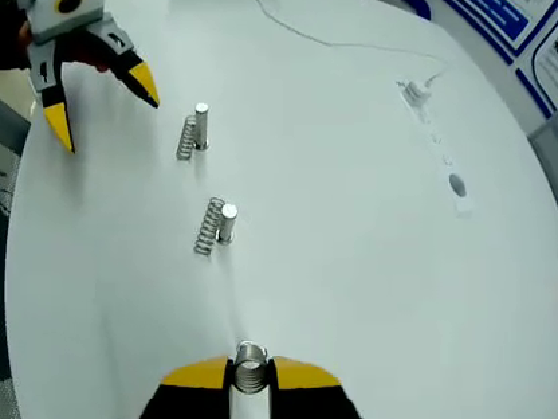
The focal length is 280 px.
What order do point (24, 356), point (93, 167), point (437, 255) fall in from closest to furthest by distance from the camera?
point (24, 356), point (93, 167), point (437, 255)

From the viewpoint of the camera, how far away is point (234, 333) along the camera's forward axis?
219mm

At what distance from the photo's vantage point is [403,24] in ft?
2.099

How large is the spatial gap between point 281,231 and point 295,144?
11.0 centimetres

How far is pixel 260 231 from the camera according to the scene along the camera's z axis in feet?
0.867

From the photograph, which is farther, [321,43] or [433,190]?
[321,43]

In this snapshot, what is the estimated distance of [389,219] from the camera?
0.310 metres

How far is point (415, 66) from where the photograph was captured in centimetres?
51.4

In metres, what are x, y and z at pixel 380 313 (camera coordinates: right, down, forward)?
(0.104, 0.103, 0.259)

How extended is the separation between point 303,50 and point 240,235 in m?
0.341

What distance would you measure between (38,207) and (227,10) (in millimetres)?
469

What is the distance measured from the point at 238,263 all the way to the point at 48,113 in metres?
0.219

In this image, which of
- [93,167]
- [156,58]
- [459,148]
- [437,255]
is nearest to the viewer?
[93,167]

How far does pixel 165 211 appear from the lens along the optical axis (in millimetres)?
249

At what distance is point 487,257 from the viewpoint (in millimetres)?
338

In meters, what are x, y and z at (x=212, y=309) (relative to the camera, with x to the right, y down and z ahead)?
(-0.055, 0.084, 0.223)

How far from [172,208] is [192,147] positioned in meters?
0.072

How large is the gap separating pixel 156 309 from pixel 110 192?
0.123m

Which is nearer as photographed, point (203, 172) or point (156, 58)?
point (203, 172)

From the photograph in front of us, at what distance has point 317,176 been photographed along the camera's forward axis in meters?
0.308

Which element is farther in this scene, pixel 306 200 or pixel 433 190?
pixel 433 190

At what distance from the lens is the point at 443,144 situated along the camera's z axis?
411 millimetres

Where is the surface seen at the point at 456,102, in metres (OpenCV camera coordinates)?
(0.396, -0.238, 0.505)
